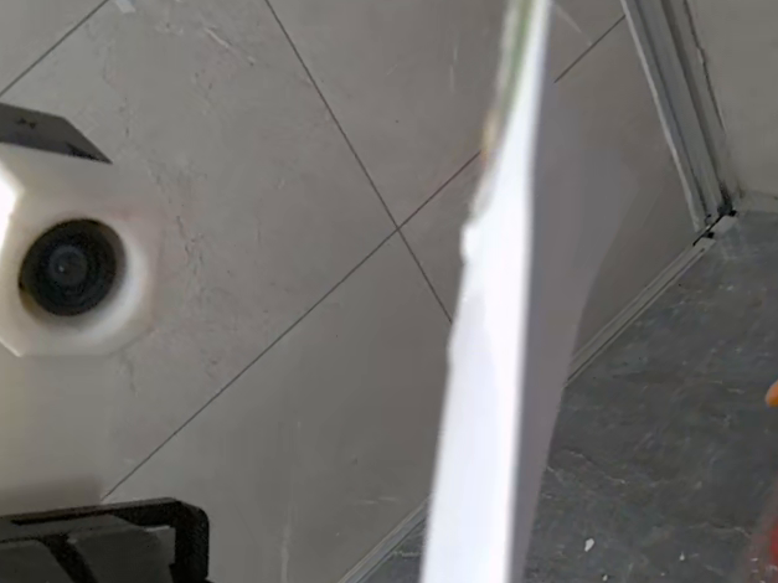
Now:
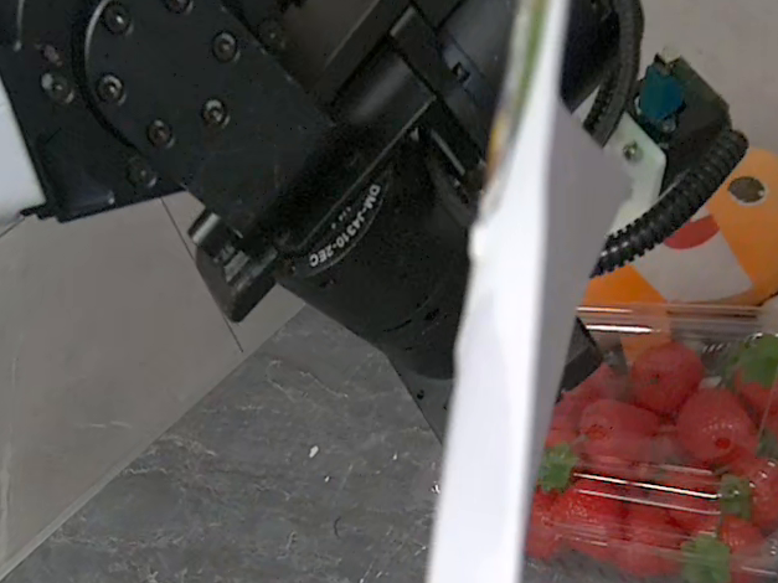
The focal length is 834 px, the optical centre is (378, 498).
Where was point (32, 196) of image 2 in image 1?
moved
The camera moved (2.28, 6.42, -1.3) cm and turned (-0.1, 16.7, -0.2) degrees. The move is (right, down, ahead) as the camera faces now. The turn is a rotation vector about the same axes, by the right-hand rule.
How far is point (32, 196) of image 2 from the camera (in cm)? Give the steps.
Match in image 1: it moved, so can't triangulate
Estimated depth ≈ 19.5 cm
